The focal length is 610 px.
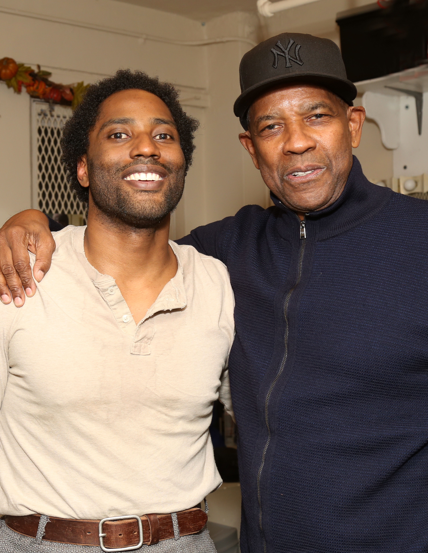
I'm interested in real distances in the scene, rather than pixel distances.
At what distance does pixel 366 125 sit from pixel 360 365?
2035 millimetres

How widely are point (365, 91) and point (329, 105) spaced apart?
4.37ft

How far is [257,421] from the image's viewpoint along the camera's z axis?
55.7 inches

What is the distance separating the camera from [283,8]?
2.70m

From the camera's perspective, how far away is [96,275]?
1443 mm

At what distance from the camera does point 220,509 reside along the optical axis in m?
2.74

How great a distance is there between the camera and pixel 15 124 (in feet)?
10.6

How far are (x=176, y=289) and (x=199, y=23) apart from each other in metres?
2.91

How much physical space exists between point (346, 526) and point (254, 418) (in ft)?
0.99

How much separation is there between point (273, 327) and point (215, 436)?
217 cm

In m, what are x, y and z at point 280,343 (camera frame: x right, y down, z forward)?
(0.15, 0.15, 1.40)

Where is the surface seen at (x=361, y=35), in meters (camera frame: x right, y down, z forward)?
(0.64, -1.06, 2.67)

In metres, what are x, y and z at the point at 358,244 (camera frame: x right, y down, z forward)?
(0.33, -0.07, 1.41)

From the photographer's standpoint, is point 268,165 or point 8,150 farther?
point 8,150

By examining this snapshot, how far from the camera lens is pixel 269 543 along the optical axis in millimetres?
1366

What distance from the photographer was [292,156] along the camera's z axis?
147 centimetres

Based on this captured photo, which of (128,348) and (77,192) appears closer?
(128,348)

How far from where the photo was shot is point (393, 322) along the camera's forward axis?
132 cm

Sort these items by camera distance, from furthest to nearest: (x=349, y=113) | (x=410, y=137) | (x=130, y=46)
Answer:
(x=130, y=46)
(x=410, y=137)
(x=349, y=113)

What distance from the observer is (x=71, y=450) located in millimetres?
1312

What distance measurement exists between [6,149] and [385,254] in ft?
7.94

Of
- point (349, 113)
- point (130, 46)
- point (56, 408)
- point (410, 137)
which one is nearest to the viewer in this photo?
point (56, 408)

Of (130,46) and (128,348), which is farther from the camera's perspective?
(130,46)
